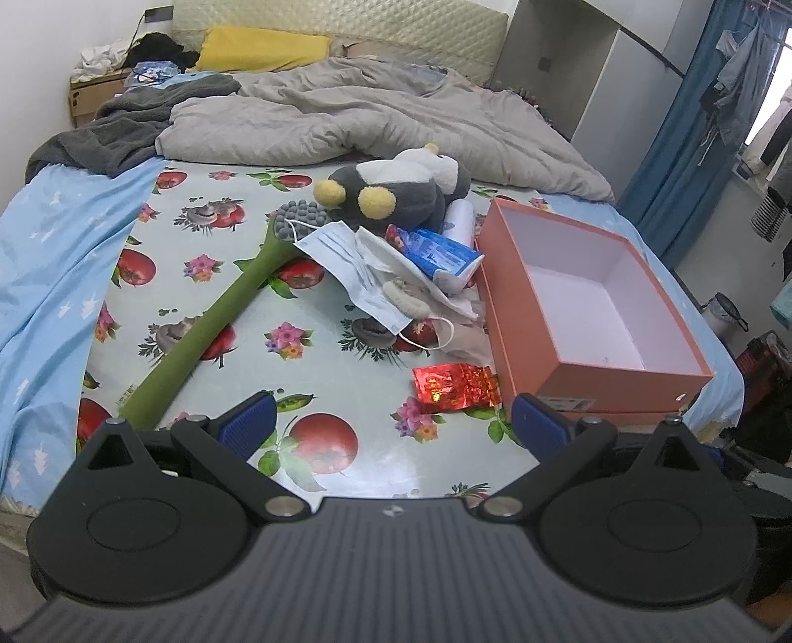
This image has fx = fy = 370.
Grasp planning: width of the red foil packet (mm)? A rough figure will do.
Answer: Just about 55 mm.
If I'm looking through this camera, how far away is the yellow pillow (mm)? A rough figure will do.
Answer: Roughly 1275 mm from the viewpoint.
Figure out whether the red foil packet or the dark blanket at <108, 146> is nearer the camera.
Answer: It's the red foil packet.
I want to know how far the orange box is from the camera. I need it in mm. A rough figure will do.
Answer: Estimated at 567 mm.
